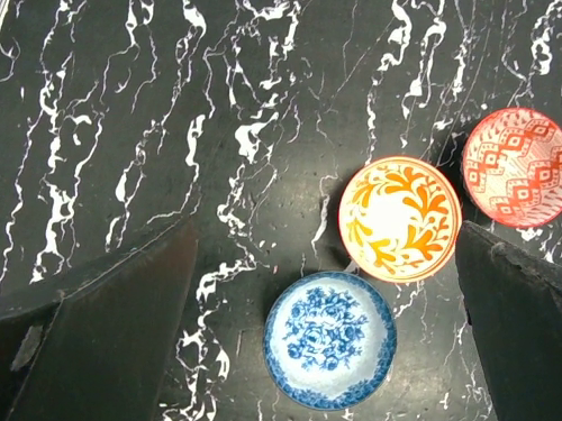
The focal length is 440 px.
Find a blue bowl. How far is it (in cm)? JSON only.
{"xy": [331, 333], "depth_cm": 42.5}
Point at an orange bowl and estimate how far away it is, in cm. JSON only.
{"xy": [400, 213], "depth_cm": 44.5}
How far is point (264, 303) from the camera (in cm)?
43.0
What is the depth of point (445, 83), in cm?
48.4
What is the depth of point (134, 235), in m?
0.421
